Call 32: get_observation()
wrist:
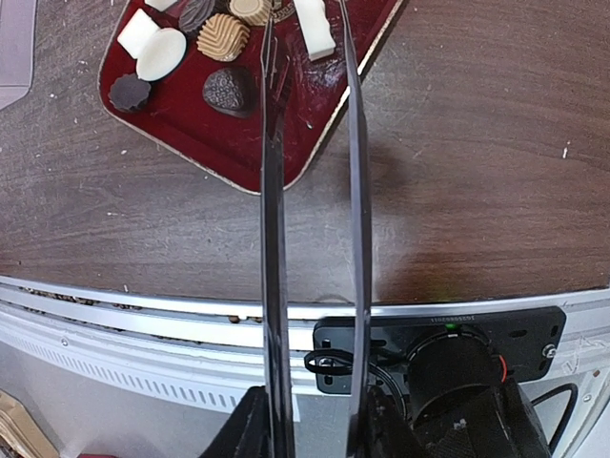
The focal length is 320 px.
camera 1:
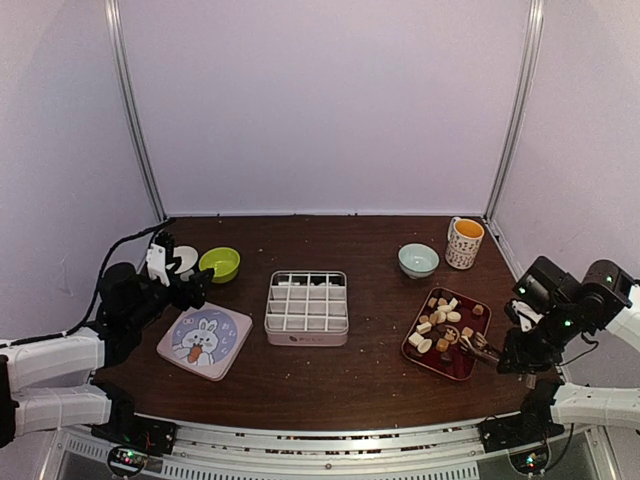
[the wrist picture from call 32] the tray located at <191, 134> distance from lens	199 mm
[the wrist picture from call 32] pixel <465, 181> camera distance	186 mm
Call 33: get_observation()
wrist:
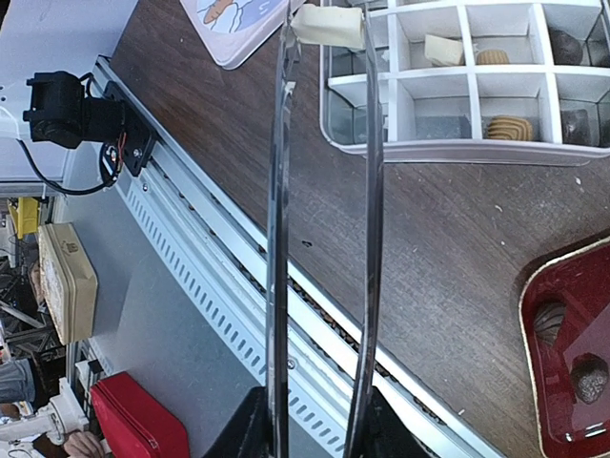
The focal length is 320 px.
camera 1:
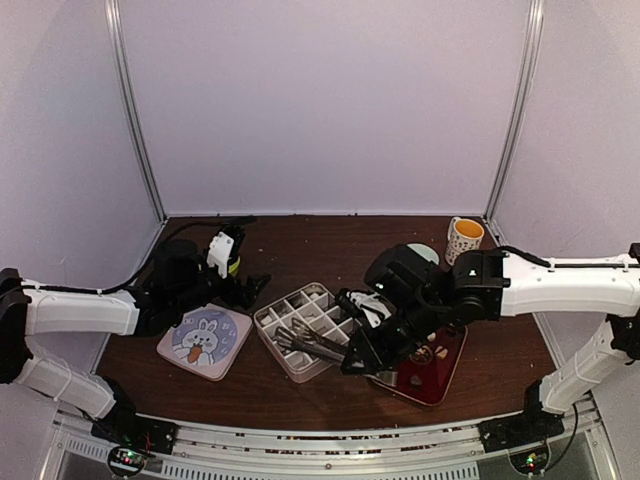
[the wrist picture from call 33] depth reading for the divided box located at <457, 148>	161 mm
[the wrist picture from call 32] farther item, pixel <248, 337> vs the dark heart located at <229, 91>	pixel <248, 337>
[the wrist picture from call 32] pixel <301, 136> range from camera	190 mm
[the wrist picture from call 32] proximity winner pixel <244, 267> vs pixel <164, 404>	pixel <244, 267>
